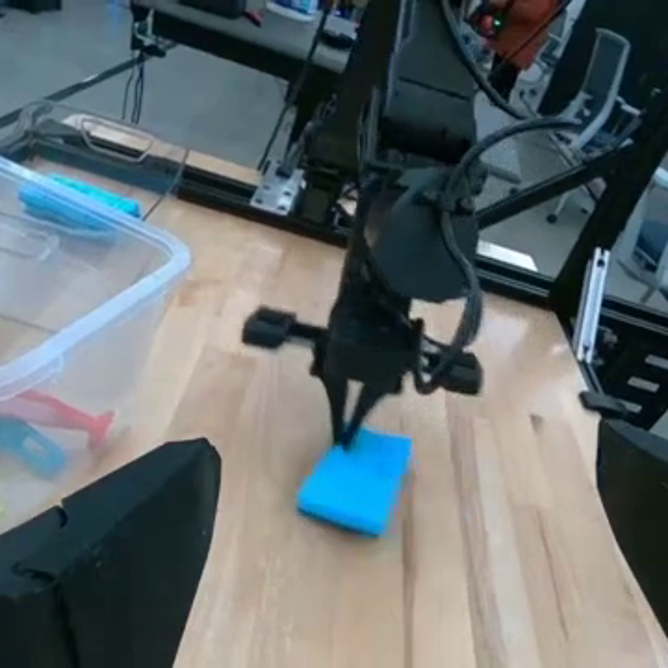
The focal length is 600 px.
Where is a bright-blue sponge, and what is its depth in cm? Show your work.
Location: (347, 498)
Edges: (318, 463), (397, 490)
Size in the image = sqrt((397 - 318)^2 + (490 - 463)^2) = 83 px
True size ≈ 6.2 cm
Distance from the camera = focal length * true size / size in the image = 600 * 6.2 / 83 = 44.8 cm
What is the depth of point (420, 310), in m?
0.724
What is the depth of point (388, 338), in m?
0.398
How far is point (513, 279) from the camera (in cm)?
84.3
